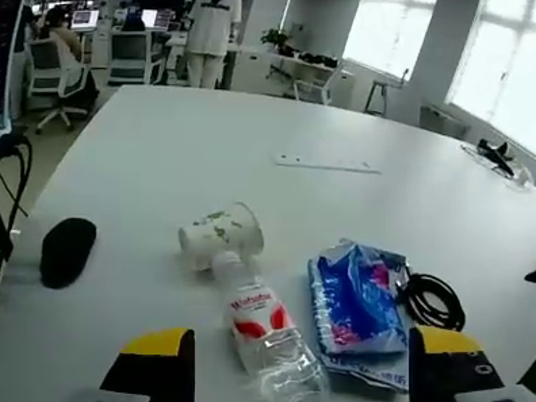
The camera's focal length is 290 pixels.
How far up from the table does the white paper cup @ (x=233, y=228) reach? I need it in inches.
It's 2.5 in tall.
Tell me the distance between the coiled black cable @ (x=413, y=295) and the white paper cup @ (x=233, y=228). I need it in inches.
I'd say 9.5 in.
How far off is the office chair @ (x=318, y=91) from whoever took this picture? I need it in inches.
Roughly 121.4 in from the viewpoint.
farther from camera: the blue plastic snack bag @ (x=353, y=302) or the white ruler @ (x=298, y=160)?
The white ruler lies farther out.
